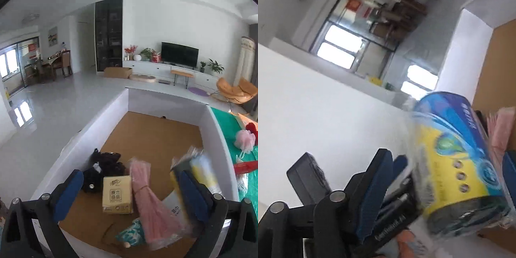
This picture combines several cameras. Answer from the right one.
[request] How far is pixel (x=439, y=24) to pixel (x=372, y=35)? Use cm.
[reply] Roughly 255.3cm.
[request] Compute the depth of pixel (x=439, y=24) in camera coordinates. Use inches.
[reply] Roughly 109.0in.
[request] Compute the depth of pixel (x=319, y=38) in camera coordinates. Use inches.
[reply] Roughly 189.5in.
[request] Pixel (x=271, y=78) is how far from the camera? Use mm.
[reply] Roughly 1788mm.
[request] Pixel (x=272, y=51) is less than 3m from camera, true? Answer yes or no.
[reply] Yes.
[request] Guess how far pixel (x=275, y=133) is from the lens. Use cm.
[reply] Roughly 182.7cm.
